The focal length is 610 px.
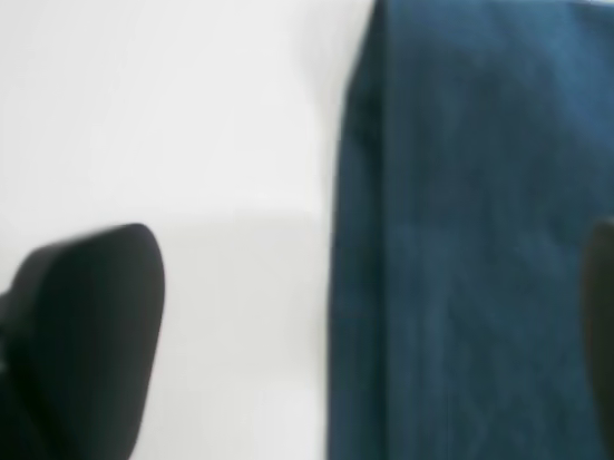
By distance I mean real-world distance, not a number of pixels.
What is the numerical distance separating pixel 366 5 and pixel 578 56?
6.1 cm

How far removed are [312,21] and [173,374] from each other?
0.353ft

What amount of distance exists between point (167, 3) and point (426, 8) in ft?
0.24

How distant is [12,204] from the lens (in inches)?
7.58

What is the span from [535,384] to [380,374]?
0.04 m

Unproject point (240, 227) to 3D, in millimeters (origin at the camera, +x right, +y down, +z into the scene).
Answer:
(-18, 0, 178)

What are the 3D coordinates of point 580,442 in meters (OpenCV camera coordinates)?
(0.074, 0.058, 0.151)

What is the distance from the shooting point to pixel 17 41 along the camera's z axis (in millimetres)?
198

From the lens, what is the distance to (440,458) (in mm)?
157

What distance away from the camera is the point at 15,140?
0.19 meters

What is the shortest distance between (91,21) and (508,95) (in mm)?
122

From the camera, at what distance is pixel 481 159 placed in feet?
0.55

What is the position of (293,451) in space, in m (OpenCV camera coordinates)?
(-0.004, 0.063, 0.168)

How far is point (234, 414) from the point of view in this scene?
0.17 m

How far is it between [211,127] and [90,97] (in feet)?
0.12

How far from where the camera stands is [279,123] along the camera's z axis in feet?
0.58

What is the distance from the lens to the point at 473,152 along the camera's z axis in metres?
0.17

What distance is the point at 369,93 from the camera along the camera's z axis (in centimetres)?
17.5
